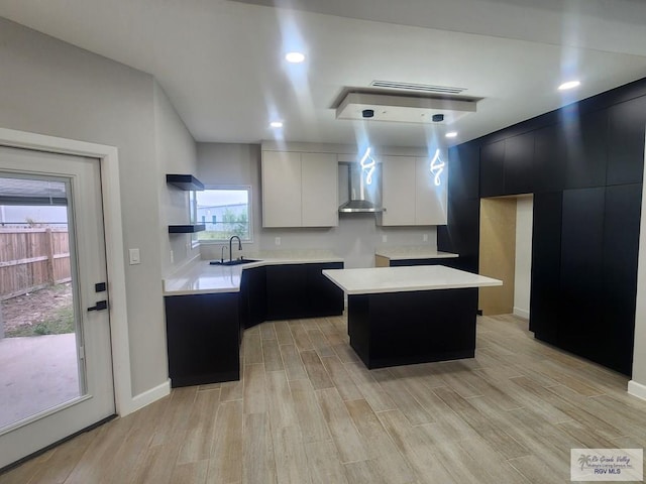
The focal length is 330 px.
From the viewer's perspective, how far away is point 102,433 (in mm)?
2236

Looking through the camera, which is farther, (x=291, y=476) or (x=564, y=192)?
(x=564, y=192)

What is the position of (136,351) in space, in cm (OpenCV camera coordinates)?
(-144, 85, 251)

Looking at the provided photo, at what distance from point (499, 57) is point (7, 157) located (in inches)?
126

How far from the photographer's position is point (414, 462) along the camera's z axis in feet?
6.33

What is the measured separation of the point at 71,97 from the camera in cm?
209

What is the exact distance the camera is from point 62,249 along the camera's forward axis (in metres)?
2.19

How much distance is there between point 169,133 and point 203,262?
1.98 meters

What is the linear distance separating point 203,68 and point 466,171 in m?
3.94

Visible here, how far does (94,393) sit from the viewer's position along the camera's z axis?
2.32 m

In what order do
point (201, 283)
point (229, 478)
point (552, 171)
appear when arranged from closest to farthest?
point (229, 478) → point (201, 283) → point (552, 171)

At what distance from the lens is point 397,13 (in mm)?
1547

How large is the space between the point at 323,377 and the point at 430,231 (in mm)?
3531

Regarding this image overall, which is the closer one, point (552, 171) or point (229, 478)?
point (229, 478)

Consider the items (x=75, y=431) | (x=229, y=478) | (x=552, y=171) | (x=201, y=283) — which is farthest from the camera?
(x=552, y=171)

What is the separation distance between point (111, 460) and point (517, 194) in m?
4.65

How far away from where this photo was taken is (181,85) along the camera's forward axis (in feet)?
8.92

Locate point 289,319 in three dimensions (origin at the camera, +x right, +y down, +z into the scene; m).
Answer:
(-0.49, 1.11, 4.67)

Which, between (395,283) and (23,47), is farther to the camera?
(395,283)

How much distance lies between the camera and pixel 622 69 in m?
2.51

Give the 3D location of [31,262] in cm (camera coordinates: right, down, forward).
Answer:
(-185, 13, 206)

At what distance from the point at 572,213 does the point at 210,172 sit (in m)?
4.52

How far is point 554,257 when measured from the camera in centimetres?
352
